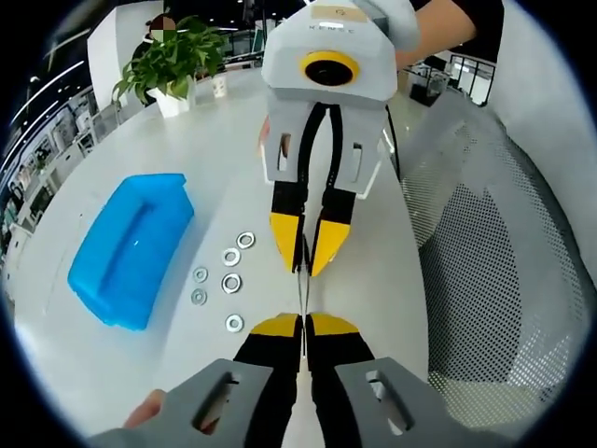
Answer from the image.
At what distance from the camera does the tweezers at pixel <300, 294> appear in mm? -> Estimated at 156 millimeters.
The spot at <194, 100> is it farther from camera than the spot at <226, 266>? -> yes
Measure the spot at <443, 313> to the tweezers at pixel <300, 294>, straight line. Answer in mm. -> Roughly 147 millimeters in a straight line.
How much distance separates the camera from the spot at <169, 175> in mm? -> It's about 177 millimeters away.
